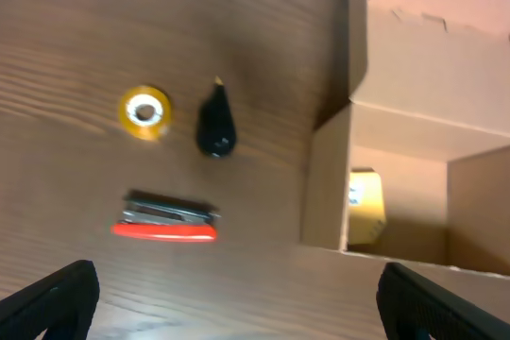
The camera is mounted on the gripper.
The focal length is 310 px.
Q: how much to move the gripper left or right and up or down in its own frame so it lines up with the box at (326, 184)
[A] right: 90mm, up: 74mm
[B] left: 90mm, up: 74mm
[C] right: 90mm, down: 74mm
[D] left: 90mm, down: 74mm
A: [C] right: 90mm, down: 74mm
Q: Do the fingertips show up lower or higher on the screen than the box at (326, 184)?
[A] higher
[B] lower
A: [B] lower
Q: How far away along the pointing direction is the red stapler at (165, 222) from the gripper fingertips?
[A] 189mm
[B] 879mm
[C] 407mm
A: [A] 189mm
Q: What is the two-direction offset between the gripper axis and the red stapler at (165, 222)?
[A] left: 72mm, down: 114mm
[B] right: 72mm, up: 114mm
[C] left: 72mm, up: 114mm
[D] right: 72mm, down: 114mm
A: [A] left: 72mm, down: 114mm
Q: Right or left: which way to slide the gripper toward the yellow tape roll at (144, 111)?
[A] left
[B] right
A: [A] left
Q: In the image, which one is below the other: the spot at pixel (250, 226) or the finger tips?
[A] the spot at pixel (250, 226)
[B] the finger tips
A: [B] the finger tips
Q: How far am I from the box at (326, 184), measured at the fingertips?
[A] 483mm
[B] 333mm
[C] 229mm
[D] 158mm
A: [C] 229mm
